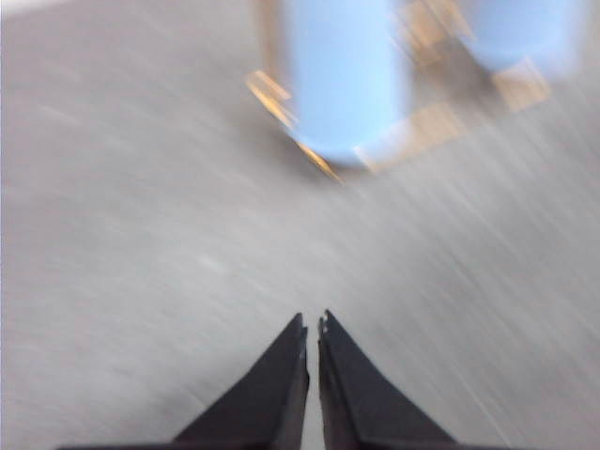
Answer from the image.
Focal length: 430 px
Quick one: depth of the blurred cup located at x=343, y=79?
approximately 267 mm
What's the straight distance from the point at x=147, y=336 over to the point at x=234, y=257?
approximately 74 mm
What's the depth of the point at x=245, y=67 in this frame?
approximately 446 mm
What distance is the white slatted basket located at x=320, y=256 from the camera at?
I can't tell, because I don't see any white slatted basket.
